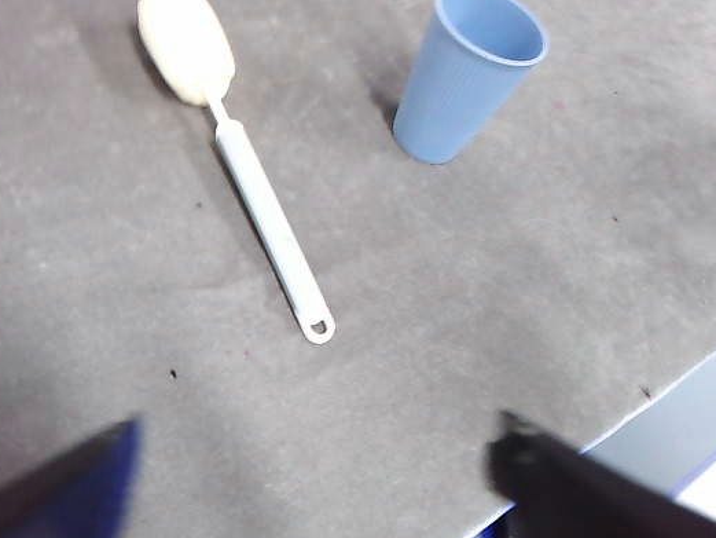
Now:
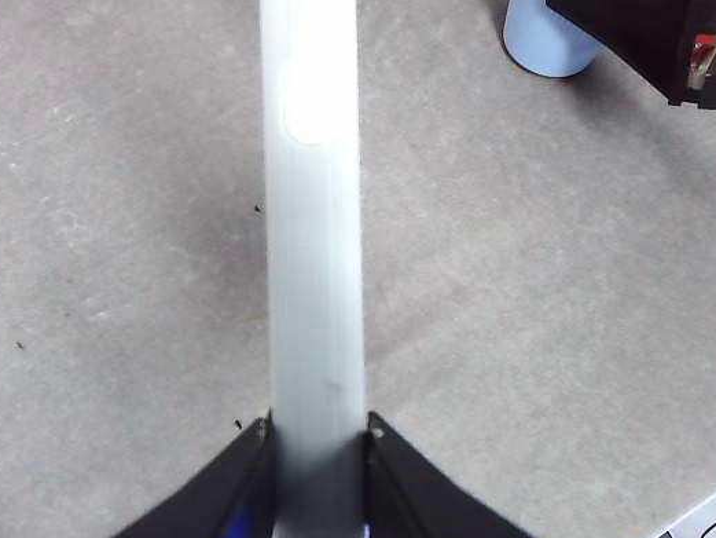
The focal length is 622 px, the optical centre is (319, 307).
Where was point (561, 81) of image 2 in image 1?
[436, 164]
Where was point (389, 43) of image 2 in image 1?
[310, 113]
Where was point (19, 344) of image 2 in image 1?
out of view
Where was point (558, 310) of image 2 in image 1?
[442, 314]
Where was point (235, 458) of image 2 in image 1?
on the gripper
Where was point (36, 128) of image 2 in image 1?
out of view
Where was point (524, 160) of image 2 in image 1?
[412, 208]
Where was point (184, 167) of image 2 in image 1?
[135, 164]
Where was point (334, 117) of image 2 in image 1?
moved
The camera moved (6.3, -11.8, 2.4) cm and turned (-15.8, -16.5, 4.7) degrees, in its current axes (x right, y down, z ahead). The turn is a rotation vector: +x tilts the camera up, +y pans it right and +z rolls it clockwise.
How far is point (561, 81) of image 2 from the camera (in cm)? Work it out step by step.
In image 1: (436, 164)
Lens distortion: small
Corrected for the turn = (436, 164) rotated by (15.8, 16.5, -4.7) degrees = (643, -84)
Shift in y = -84 - 81 = -165 px
Pixels from centre = -84 - 307 = -391 px
Depth = (focal length * move down - pixels from centre * move ahead) / shift = (622 * (-11.8) - (-391) * 2.4) / (-165) = (-7339.6 - (-938.4)) / (-165) = -6401.2 / (-165) = 38.8 cm
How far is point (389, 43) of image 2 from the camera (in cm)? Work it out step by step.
In image 1: (310, 113)
Lens distortion: small
Corrected for the turn = (310, 113) rotated by (15.8, 16.5, -4.7) degrees = (479, -118)
Shift in y = -118 - 43 = -161 px
Pixels from centre = -118 - 307 = -425 px
Depth = (focal length * move down - pixels from centre * move ahead) / shift = (622 * (-11.8) - (-425) * 2.4) / (-161) = (-7339.6 - (-1020)) / (-161) = -6319.6 / (-161) = 39.3 cm
